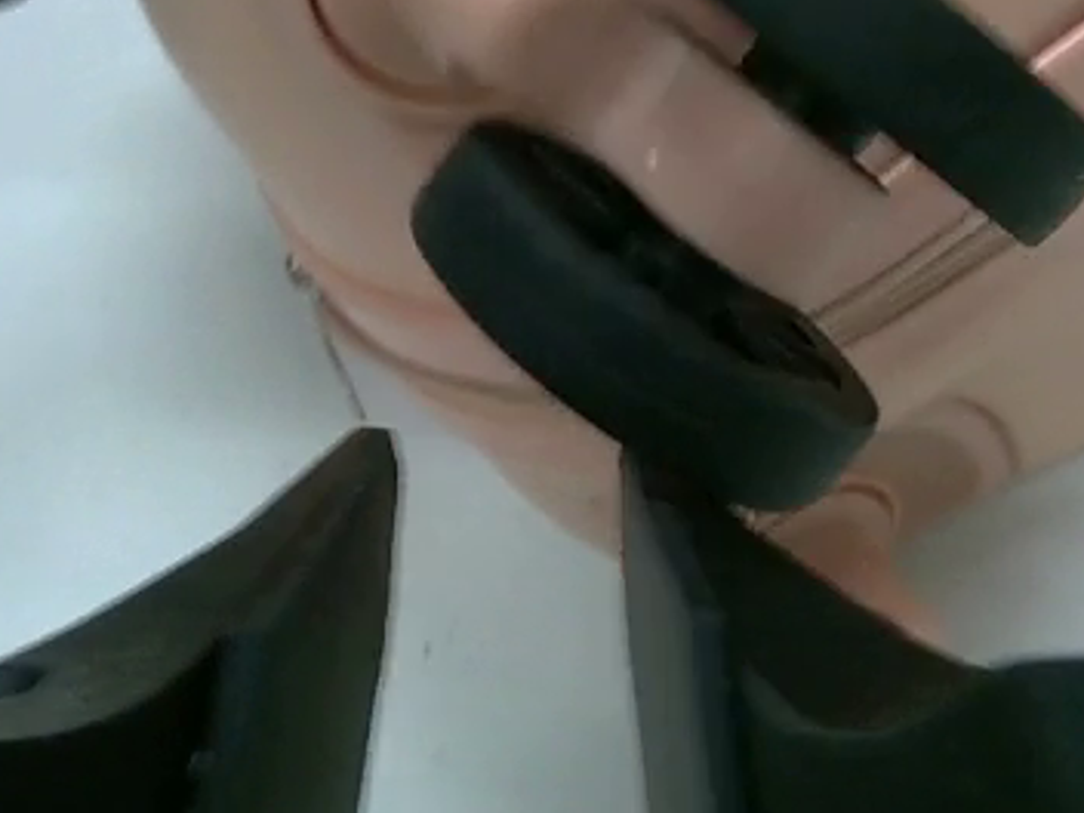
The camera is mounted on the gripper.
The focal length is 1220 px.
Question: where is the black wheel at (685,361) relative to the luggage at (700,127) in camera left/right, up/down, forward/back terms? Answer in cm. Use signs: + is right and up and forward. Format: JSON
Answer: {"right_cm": -0.2, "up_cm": -2.2, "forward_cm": -0.3}

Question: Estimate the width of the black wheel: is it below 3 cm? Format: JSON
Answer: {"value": true}

